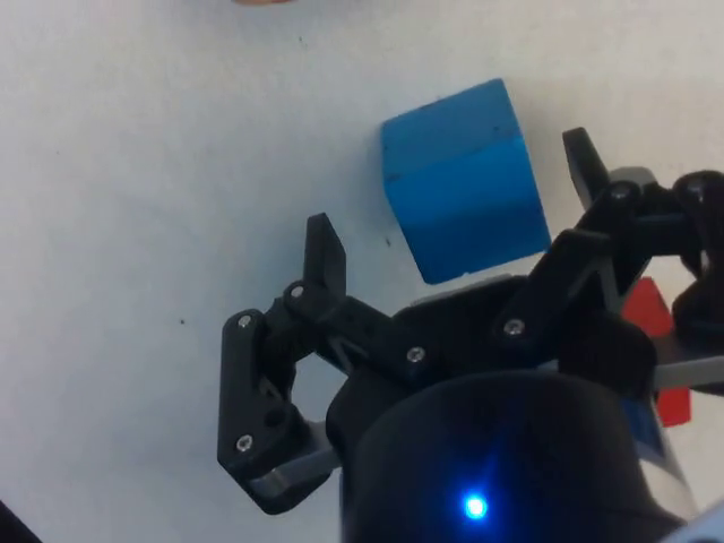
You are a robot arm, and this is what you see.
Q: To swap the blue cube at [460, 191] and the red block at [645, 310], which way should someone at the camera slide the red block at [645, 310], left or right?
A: left
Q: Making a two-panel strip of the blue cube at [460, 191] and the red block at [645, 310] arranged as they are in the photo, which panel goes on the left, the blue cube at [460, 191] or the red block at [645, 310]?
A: the blue cube
